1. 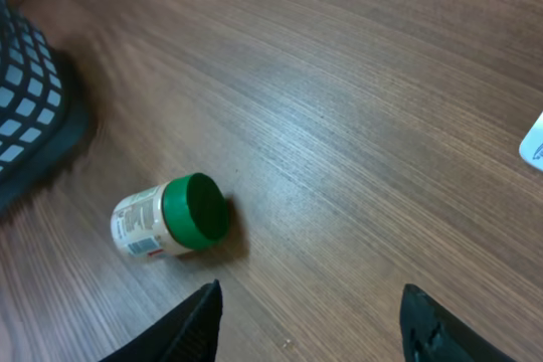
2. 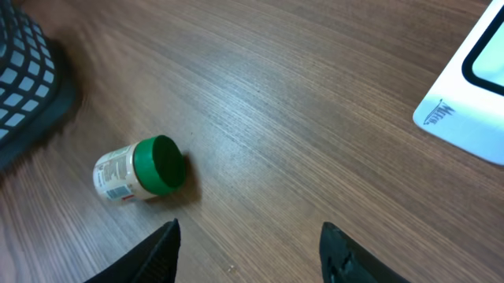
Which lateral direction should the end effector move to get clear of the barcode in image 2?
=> right
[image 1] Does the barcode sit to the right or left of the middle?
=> left
